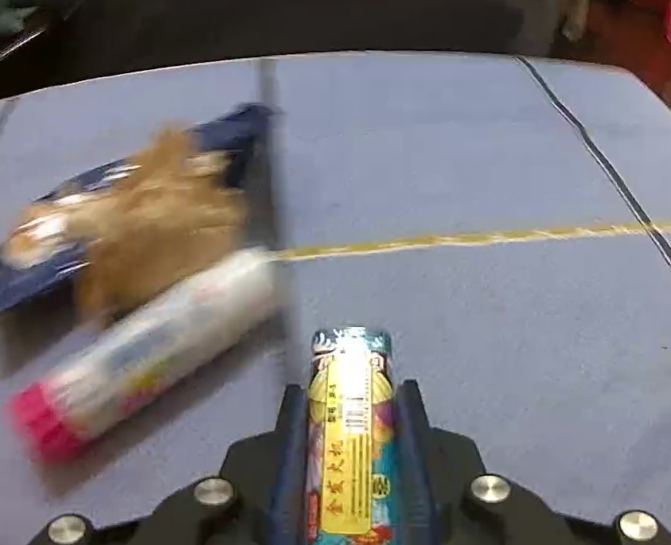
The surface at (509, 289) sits 165 millimetres from the camera.
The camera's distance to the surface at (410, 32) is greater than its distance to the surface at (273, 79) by 126 millimetres.
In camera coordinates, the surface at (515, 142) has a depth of 222 millimetres.
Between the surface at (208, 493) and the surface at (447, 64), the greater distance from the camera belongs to the surface at (447, 64).
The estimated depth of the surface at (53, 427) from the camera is 108 millimetres.
